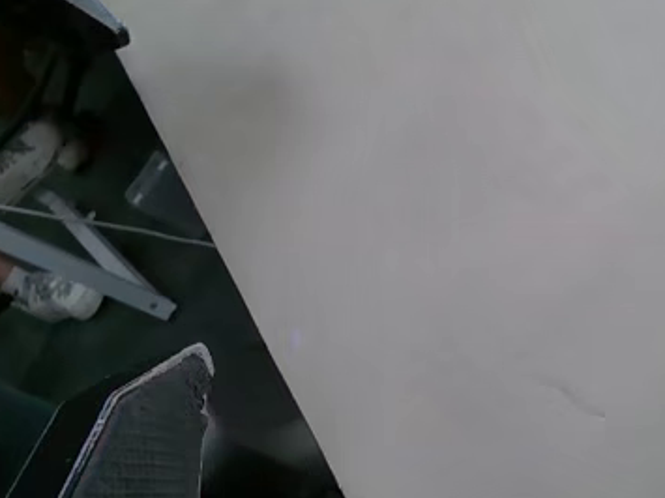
1. Tell me how much more distant the surface at (551, 130) is than the surface at (534, 356).
3cm
2. What distance separates the surface at (482, 137) from the camera?
20cm
3. Find which of the surface at (278, 66) and the surface at (604, 180) lies farther from the camera.
the surface at (278, 66)
4. Under 20cm from the camera, the surface at (540, 429)? Yes or no?
yes
